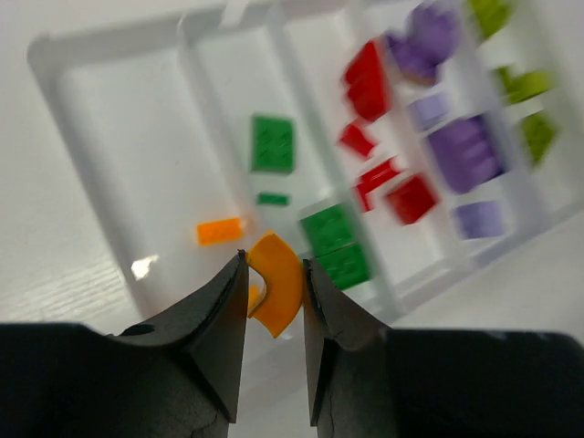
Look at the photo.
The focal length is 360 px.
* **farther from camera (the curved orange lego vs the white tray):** The white tray.
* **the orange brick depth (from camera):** 26 cm.
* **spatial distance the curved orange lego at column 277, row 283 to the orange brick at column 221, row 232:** 13 cm.
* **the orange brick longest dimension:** 3 cm.
